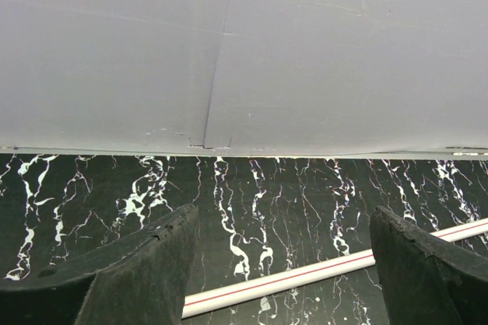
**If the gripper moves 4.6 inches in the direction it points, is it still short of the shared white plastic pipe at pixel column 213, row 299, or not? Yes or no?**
No.

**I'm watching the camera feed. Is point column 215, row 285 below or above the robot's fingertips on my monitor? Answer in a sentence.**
In the photo, point column 215, row 285 is below the robot's fingertips.

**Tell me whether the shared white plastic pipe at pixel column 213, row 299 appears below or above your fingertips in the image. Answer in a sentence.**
The shared white plastic pipe at pixel column 213, row 299 appears below the fingertips in the image.

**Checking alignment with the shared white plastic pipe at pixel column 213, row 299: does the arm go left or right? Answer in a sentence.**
To center on the shared white plastic pipe at pixel column 213, row 299, the arm must translate left.

